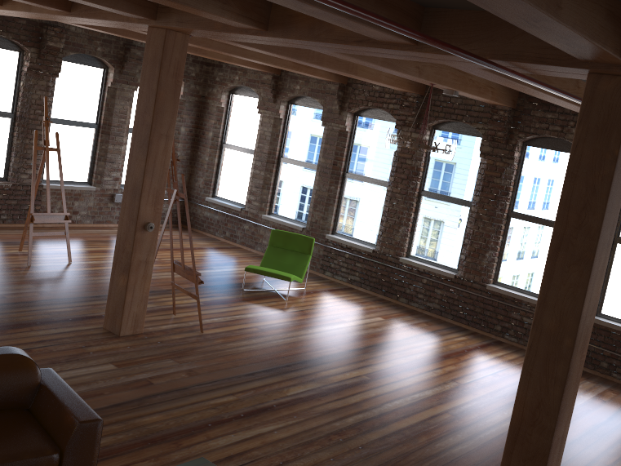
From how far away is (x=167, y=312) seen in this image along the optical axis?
8440 mm

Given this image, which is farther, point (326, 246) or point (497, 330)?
point (326, 246)

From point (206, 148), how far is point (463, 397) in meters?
7.90

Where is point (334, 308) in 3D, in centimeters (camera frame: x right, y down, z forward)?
(34, 103, 1000)

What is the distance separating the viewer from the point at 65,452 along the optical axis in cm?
421

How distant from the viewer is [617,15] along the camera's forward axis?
3.70 meters

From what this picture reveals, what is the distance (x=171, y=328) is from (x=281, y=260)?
2.94 meters

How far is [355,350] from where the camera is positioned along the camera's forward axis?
27.2 feet

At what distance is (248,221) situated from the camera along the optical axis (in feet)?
42.4

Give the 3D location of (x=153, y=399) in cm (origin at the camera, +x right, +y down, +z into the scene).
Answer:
(-129, 137, 605)

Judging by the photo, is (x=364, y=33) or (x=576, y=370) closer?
(x=576, y=370)

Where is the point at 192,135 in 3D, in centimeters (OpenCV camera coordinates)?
(-222, -185, 1371)

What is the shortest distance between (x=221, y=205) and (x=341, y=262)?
2.93 m

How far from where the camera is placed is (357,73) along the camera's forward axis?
9.23 m

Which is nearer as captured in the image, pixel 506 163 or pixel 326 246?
pixel 506 163

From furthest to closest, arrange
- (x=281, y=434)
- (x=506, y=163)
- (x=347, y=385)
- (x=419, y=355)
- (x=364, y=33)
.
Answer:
(x=506, y=163)
(x=419, y=355)
(x=347, y=385)
(x=281, y=434)
(x=364, y=33)

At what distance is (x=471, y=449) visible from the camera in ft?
20.2

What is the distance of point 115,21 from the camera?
724 centimetres

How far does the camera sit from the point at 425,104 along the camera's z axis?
10517 millimetres

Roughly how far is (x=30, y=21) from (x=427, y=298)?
7161mm

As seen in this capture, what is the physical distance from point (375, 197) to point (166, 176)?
4736mm

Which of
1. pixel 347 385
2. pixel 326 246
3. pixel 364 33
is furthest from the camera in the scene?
pixel 326 246

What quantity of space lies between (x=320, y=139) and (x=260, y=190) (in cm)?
147
